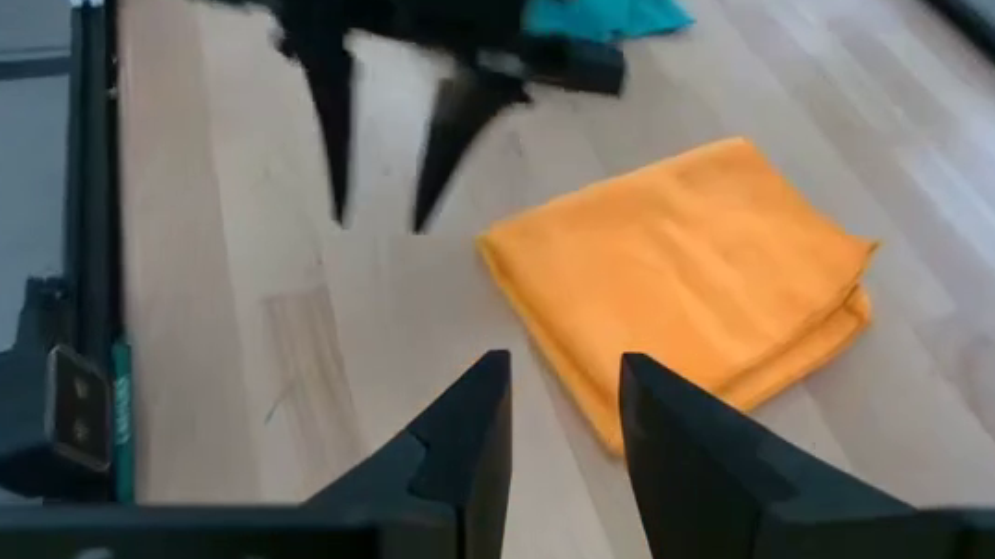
**Is the gripper currently to the right of the orange towel at pixel (681,263), so that it must move left? Yes or no?**
no

**Robot self-check: advance 500 mm in gripper direction; still short of the orange towel at pixel (681,263)? Yes or no?**
no

